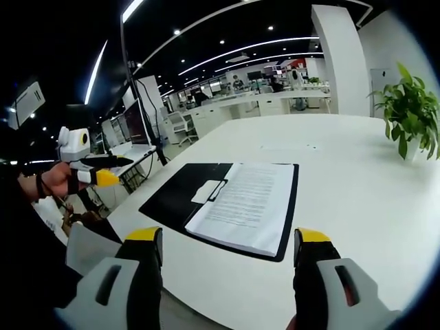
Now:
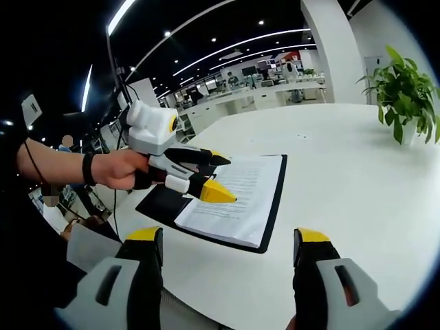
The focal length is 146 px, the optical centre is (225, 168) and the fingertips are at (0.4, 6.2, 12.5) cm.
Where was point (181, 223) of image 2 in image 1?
[193, 229]
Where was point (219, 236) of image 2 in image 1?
[236, 244]
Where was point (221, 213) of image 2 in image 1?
[236, 221]
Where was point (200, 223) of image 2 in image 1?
[214, 231]
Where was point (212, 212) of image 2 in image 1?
[227, 219]
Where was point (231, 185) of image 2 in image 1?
[245, 193]
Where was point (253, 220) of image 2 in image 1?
[270, 229]
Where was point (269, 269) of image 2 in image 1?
[277, 274]
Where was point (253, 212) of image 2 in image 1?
[269, 221]
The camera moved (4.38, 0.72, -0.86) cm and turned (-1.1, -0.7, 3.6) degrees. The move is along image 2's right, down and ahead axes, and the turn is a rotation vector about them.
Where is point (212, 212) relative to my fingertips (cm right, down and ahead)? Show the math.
Same point in image 1: (227, 219)
Lens distortion: small
With the camera's turn undone = (227, 219) rotated by (1.1, 0.7, -3.6) degrees = (232, 216)
Disparity in x = 232 - 212 = 20 px
Pixels from centre = 232 - 225 = 7 px
Depth = (focal length * move right - pixels from centre * move ahead) / disparity = (146 * 4.38 - 7 * (-0.86)) / 20 = (639.48 - (-6.02)) / 20 = 645.5 / 20 = 32.3 cm
Right of the camera ≈ -3.0 cm
Down from the camera ≈ 10.0 cm
Offset = (right, down, depth) - fingertips = (-3.0, 10.0, 32.3) - (0.4, 6.2, 12.5) = (-3.4, 3.8, 19.8) cm
Would the fingertips close on that exact spot? no
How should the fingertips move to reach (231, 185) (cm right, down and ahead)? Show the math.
Same point in image 1: (245, 193)
Lens distortion: small
With the camera's turn undone = (245, 193) rotated by (1.1, 0.7, -3.6) degrees = (248, 189)
Disparity in x = 248 - 231 = 17 px
Pixels from centre = 248 - 225 = 23 px
Depth = (focal length * move right - pixels from centre * move ahead) / disparity = (146 * 4.38 - 23 * (-0.86)) / 17 = (639.48 - (-19.78)) / 17 = 659.26 / 17 = 38.8 cm
Right of the camera ≈ 1.5 cm
Down from the camera ≈ 4.7 cm
Offset = (right, down, depth) - fingertips = (1.5, 4.7, 38.8) - (0.4, 6.2, 12.5) = (1.1, -1.5, 26.3) cm
Would the fingertips close on that exact spot? no
